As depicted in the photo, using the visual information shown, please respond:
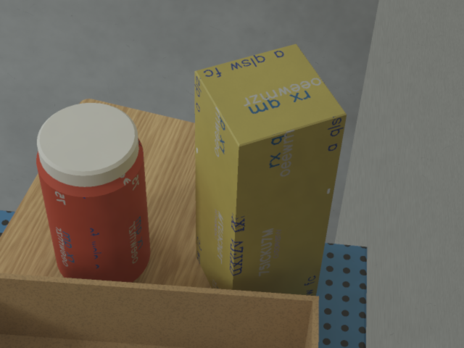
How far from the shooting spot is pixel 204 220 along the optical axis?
25.62 inches

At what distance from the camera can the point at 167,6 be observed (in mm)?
974

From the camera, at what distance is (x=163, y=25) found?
3.261 feet

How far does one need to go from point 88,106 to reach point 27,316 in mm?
153

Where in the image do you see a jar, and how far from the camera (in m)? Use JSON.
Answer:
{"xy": [95, 193], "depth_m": 0.595}

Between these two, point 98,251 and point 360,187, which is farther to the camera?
point 360,187

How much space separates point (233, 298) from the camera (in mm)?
600

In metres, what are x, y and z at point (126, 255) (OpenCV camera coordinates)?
(-0.076, 0.059, 0.657)

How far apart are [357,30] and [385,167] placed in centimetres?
108.8

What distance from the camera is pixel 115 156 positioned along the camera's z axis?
1.942 feet

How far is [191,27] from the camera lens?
99.2cm

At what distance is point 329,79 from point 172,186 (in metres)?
0.34

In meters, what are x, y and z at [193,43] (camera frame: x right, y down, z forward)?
(-0.043, -0.145, 1.008)

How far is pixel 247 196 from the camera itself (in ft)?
1.83

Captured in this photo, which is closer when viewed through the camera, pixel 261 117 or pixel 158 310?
pixel 261 117

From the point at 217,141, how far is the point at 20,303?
185 mm

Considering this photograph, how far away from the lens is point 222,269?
642 mm

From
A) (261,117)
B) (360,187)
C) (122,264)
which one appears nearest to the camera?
(261,117)
